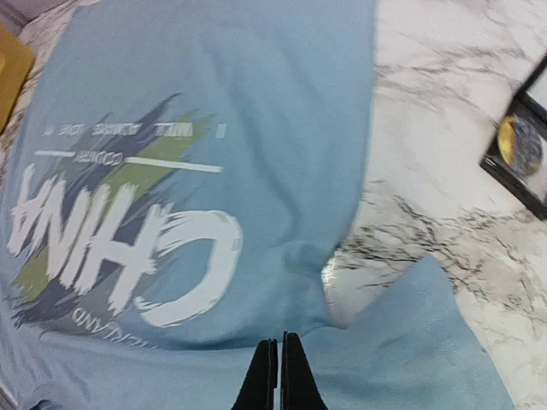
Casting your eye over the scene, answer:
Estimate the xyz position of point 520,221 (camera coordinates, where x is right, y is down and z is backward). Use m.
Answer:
(0.178, 0.013, -0.154)

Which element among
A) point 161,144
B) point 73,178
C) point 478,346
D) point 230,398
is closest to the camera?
point 478,346

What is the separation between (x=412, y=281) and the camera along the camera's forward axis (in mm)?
169

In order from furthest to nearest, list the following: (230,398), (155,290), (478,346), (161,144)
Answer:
1. (161,144)
2. (155,290)
3. (230,398)
4. (478,346)

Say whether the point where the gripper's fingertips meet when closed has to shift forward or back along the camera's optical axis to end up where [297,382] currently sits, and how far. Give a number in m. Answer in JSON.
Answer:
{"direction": "back", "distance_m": 0.028}

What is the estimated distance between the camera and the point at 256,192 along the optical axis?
8.18 inches

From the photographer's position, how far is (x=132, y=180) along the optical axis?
0.241 meters

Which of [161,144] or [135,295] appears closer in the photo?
[135,295]

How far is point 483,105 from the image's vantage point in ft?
0.577

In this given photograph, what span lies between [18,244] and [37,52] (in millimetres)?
372

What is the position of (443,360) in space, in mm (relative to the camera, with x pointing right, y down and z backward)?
(116, 103, -151)

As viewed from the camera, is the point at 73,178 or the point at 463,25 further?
the point at 73,178

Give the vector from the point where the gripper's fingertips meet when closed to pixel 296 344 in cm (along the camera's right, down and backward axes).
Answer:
(0.8, -0.8, 1.0)

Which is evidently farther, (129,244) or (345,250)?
(129,244)

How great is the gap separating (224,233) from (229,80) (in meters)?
0.129

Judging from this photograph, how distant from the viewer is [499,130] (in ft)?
0.515

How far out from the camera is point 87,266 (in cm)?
23.8

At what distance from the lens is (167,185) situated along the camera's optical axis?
230mm

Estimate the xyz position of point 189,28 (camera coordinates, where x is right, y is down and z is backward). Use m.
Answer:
(-0.082, -0.184, -0.267)

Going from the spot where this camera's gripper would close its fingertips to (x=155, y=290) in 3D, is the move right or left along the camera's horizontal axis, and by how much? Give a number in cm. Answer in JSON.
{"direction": "left", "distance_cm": 8.8}

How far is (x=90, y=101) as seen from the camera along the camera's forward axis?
28.6 centimetres

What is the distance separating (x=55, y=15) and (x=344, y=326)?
27.61 inches

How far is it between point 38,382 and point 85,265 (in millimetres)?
190

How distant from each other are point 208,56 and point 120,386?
0.313m

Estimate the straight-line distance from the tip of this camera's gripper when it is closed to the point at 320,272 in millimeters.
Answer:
98

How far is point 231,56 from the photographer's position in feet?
0.793

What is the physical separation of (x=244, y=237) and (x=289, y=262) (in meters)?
0.036
